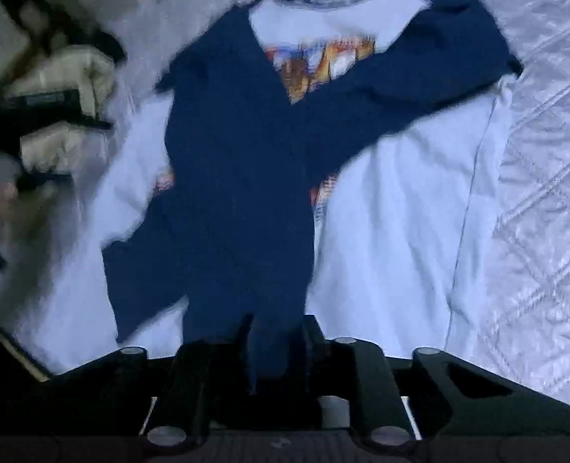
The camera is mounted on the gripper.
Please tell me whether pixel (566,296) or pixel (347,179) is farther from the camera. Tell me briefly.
Farther: pixel (347,179)
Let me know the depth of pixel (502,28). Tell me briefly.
28.4 cm, roughly.
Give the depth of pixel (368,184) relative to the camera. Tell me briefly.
I'd say 25.9 cm.
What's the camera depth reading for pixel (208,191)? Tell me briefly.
30.4 cm from the camera.
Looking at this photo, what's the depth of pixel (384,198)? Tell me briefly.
24.9 cm.
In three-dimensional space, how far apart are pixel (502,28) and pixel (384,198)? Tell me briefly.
About 23.2 cm apart.
